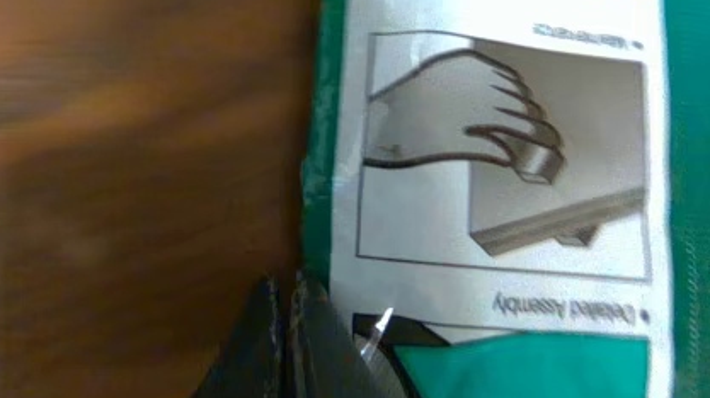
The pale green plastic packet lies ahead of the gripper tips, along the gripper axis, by 0.9 inches.
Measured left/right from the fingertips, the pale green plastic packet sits 2.2 inches right.
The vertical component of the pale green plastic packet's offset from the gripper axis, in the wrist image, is 0.7 inches up.
